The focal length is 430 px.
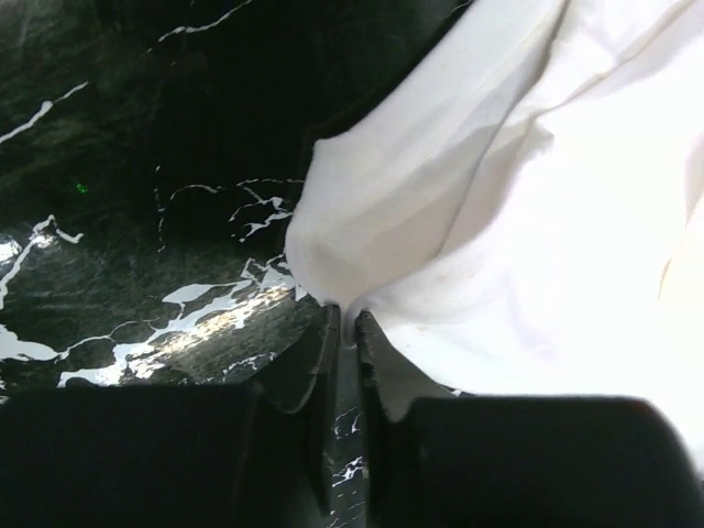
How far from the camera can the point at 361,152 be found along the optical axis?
0.150 meters

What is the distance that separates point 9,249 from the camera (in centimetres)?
12.3

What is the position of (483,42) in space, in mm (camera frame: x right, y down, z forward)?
(44, -76, 144)

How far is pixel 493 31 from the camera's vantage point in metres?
0.143

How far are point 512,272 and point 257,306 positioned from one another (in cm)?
10.9

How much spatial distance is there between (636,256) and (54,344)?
0.844ft

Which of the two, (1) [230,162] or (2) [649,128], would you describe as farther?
(2) [649,128]

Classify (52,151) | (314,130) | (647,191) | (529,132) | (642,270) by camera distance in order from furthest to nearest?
1. (642,270)
2. (647,191)
3. (529,132)
4. (314,130)
5. (52,151)

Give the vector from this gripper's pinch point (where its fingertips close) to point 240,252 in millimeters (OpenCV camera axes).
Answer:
(-38, -25, 2)

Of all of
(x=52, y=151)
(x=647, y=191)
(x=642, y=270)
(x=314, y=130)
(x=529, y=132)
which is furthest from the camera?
(x=642, y=270)

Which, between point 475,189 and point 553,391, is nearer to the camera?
point 475,189

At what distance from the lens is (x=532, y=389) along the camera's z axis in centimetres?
22.6

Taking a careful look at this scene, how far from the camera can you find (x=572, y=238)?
19.4 cm

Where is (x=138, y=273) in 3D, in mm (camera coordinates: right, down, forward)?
(-71, 2, 141)

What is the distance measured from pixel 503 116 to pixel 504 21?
0.104 feet

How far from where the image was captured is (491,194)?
0.170 meters

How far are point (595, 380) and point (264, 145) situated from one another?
0.226m

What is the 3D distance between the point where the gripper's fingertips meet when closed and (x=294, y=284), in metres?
0.030

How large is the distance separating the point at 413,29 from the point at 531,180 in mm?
75

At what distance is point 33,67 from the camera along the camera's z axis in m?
0.106

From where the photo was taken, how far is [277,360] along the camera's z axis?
0.099 meters

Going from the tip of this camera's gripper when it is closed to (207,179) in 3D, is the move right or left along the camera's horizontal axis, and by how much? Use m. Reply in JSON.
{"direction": "left", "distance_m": 0.044}

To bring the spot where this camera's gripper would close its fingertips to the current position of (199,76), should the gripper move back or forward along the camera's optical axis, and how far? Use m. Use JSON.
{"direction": "back", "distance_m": 0.028}

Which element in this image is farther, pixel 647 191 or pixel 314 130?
pixel 647 191

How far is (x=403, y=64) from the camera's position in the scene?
142 millimetres

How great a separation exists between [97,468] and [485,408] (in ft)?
0.096

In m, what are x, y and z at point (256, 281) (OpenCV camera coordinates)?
(-0.036, 0.005, 0.160)
